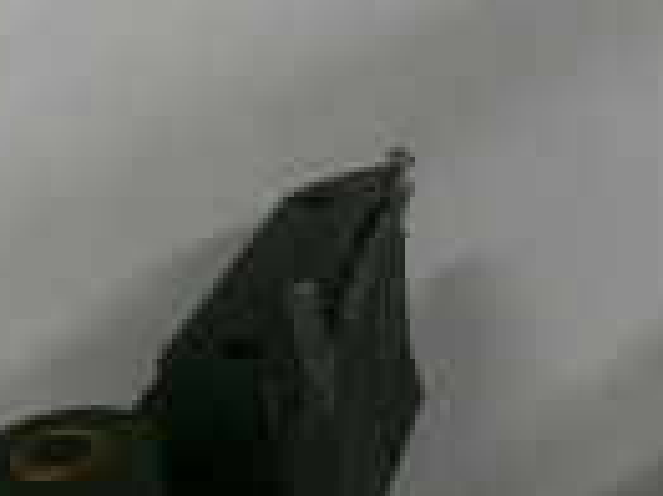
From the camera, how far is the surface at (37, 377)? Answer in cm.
That's 12 cm.

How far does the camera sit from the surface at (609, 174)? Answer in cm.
That's 12 cm.

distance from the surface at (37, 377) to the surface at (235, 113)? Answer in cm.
Approximately 3 cm.

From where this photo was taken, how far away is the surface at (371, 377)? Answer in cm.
Close to 9 cm.

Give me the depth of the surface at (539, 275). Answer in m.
Roughly 0.12 m.

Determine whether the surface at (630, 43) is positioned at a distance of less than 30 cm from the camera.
yes

